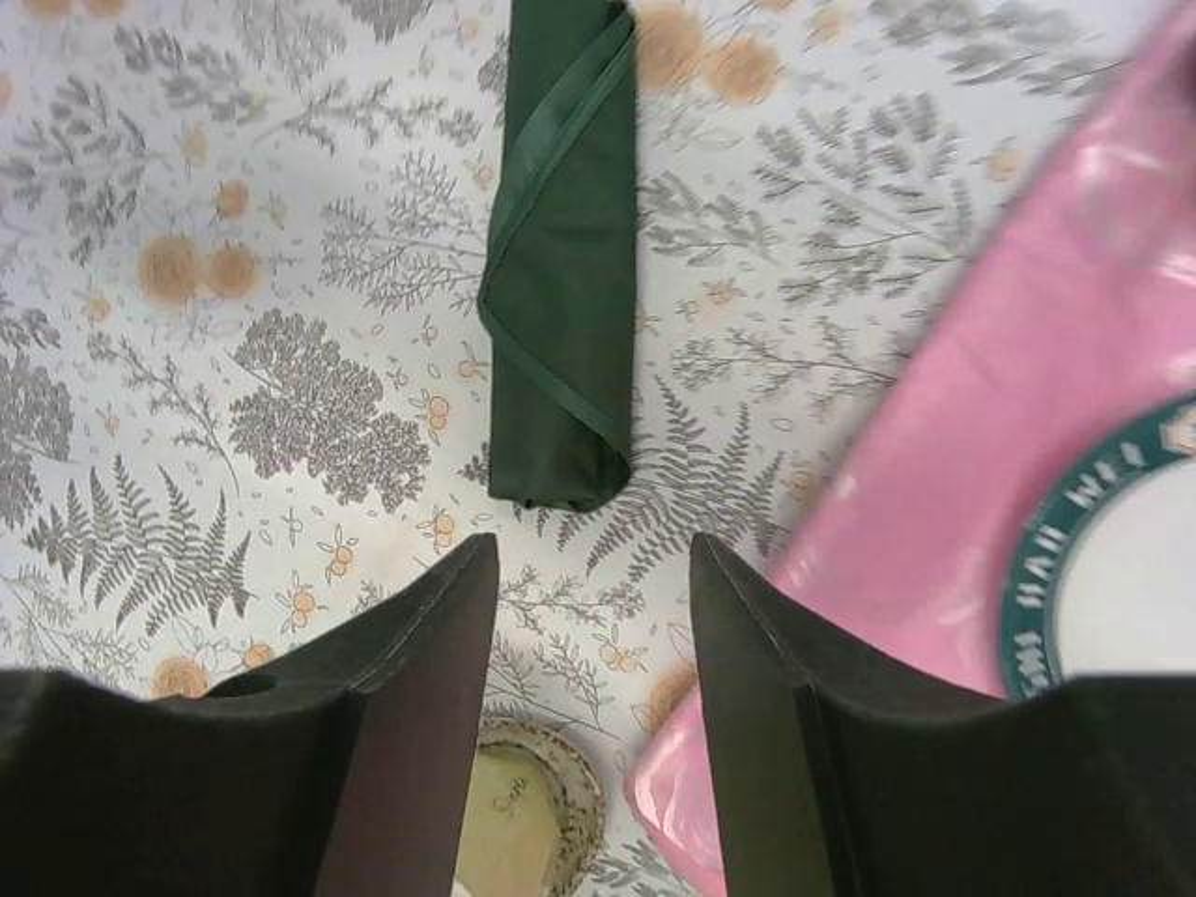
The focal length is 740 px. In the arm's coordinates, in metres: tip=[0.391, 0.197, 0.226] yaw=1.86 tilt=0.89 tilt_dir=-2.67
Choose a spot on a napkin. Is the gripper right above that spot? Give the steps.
Napkin: at (576, 299)
Spot straight below the gripper: (690, 498)
Gap right in the picture ≈ -0.047 m
Gap up in the picture ≈ 0.088 m
Picture right, in the arm's axes = (cos(yaw), sin(yaw)) = (cos(1.86), sin(1.86)) = (-0.285, 0.958)
Picture up, in the arm's axes = (-sin(yaw), cos(yaw)) = (-0.958, -0.285)
Move = gap right * picture right + gap up * picture up = -0.047 * (-0.285, 0.958) + 0.088 * (-0.958, -0.285) = (-0.071, -0.070) m
Goal = tip + move = (0.391, 0.197) + (-0.071, -0.070) = (0.320, 0.127) m
Distance to move = sqrt((-0.071)^2 + (-0.070)^2) = 0.100 m
Lined up (within 0.02 m)? 0.100 >= 0.02, so no
